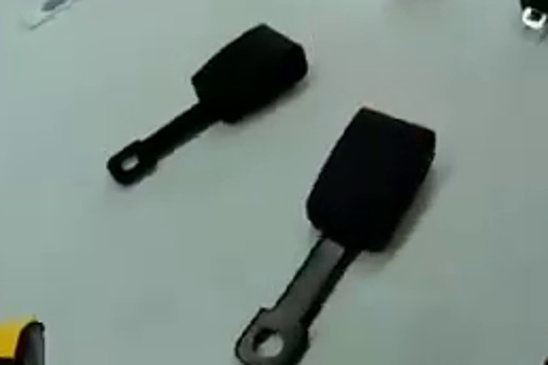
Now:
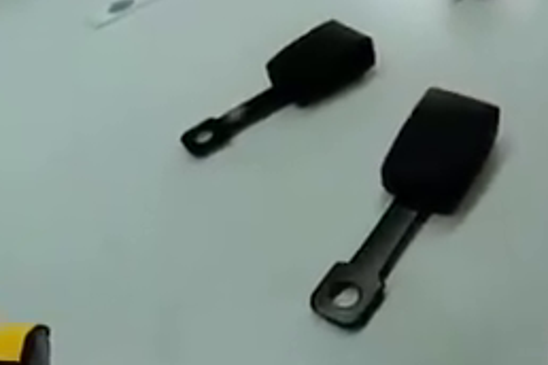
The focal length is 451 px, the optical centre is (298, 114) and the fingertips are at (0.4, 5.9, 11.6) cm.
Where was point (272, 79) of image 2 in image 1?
[199, 94]
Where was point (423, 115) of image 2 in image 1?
[352, 142]
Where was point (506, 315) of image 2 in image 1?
[440, 353]
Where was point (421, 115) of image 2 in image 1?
[350, 142]
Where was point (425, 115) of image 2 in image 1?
[354, 142]
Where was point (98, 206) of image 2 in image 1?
[28, 232]
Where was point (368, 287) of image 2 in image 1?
[292, 335]
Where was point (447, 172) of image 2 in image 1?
[375, 208]
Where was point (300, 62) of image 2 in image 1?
[226, 77]
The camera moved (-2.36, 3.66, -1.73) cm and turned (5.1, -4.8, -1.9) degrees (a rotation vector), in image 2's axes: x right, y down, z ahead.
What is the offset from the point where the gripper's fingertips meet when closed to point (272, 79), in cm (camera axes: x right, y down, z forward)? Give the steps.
Same point in image 1: (199, 94)
Lens distortion: small
Corrected for the turn = (199, 94) rotated by (-5.1, 4.8, 1.9) degrees = (238, 132)
Disparity in y = 132 − 79 = 53 px
Pixels from centre = 132 − 114 = 18 px
Depth = (focal length × move down − pixels from centre × move ahead) / disparity = (451 × 3.66 − 18 × (-1.73)) / 53 = (1650.66 − (-31.14)) / 53 = 1681.8 / 53 = 31.7 cm
Right of the camera = (x − centre x) × depth / focal length = (272 − 298) × 31.7 / 451 = -1.8 cm
Down from the camera = (y − centre y) × depth / focal length = (79 − 114) × 31.7 / 451 = -2.5 cm
From the fingertips = (right, down, depth) − fingertips = (-1.8, -2.5, 31.7) − (0.4, 5.9, 11.6) = (-2.2, -8.4, 20.1) cm
If I closed now, would that point be between the fingertips? no
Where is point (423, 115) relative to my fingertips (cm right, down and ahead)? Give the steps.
Same point in image 1: (352, 142)
Lens distortion: small
Corrected for the turn = (352, 142) rotated by (-5.1, 4.8, 1.9) degrees = (390, 186)
Disparity in y = 186 − 115 = 71 px
Pixels from centre = 186 − 114 = 72 px
Depth = (focal length × move down − pixels from centre × move ahead) / disparity = (451 × 3.66 − 72 × (-1.73)) / 71 = (1650.66 − (-124.56)) / 71 = 1775.22 / 71 = 25.0 cm
Right of the camera ≈ 7.2 cm
Down from the camera ≈ 0.0 cm
From the fingertips = (right, down, depth) − fingertips = (7.2, 0.0, 25.0) − (0.4, 5.9, 11.6) = (6.8, -5.9, 13.4) cm
If I closed now, would that point be between the fingertips? no
